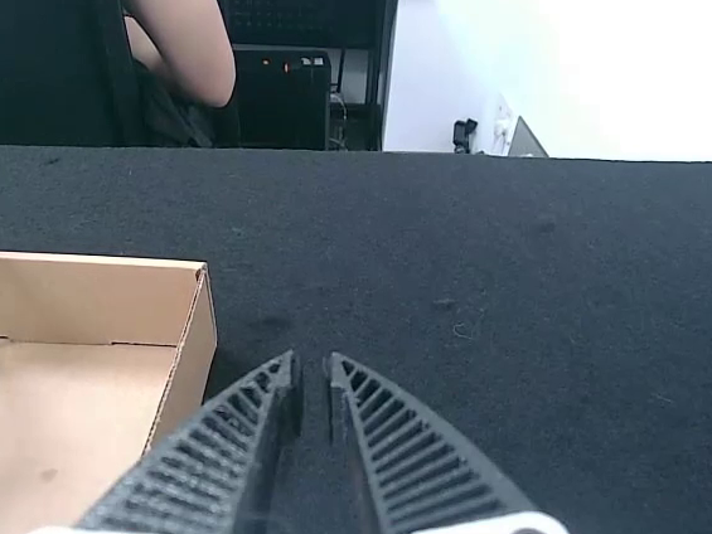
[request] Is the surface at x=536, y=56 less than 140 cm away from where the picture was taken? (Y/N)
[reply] Y
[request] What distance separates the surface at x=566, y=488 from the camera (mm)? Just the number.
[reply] 223
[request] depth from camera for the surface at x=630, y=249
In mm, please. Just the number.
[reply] 327
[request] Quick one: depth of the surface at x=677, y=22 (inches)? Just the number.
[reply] 27.7
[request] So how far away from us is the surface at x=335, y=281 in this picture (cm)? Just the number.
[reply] 30.3
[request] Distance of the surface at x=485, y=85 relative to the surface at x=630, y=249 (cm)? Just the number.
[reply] 101.9
